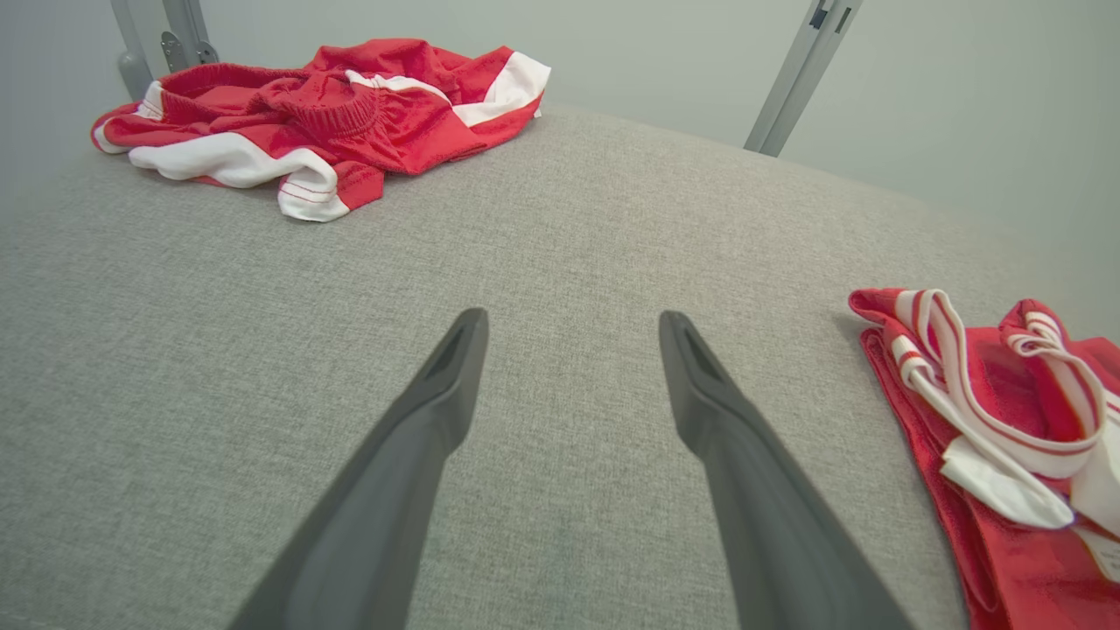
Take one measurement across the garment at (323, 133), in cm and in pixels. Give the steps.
Real size ≈ 26.5 cm
Opposite edges: (133, 162), (539, 101)
Apparent size = sqrt((539 - 133)^2 + (162 - 101)^2) = 411 px
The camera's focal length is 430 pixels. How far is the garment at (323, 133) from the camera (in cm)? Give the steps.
Depth = focal length * real size / apparent size = 430 * 26.5 / 411 = 27.7 cm
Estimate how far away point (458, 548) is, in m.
0.145
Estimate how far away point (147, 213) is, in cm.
21.5
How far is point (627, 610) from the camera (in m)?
0.143
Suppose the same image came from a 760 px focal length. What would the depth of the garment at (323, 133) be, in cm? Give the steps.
Depth = focal length * real size / apparent size = 760 * 26.5 / 411 = 49.0 cm
